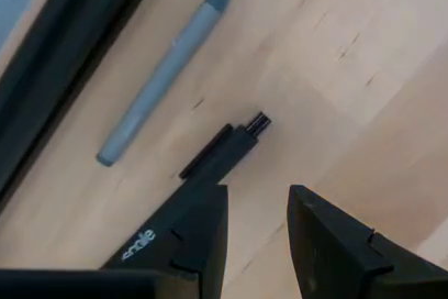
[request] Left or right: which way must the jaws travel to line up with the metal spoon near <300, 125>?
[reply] Not in this picture.
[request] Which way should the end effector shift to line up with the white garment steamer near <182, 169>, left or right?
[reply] Not in this picture.
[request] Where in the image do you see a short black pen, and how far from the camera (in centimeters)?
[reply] <224, 147>, 13.8 cm
